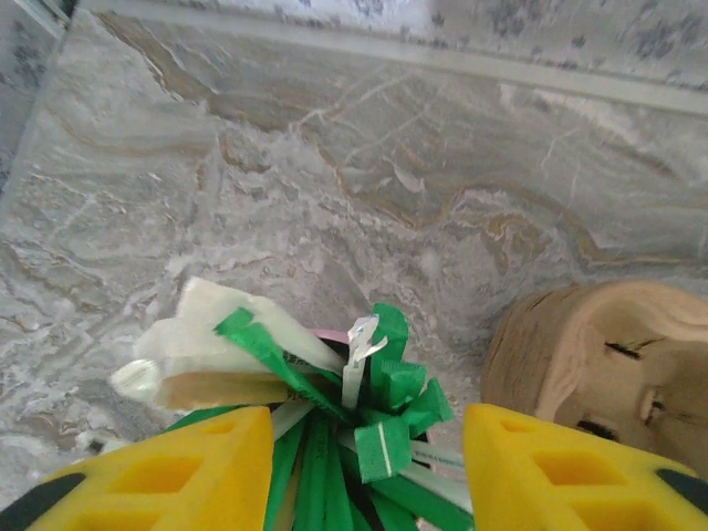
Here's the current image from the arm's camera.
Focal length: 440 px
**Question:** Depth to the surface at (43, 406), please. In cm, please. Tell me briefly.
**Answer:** 34.5 centimeters, roughly.

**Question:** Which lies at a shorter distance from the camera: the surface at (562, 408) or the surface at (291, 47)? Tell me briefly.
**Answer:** The surface at (562, 408) is closest.

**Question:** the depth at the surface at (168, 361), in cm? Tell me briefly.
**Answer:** About 14.2 centimeters.

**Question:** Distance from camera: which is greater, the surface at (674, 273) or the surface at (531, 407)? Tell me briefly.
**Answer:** The surface at (674, 273) is further.

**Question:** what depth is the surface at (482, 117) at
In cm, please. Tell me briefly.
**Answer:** That's 36.4 centimeters.

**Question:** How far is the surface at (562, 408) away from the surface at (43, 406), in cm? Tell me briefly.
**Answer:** About 38.3 centimeters, straight-line.

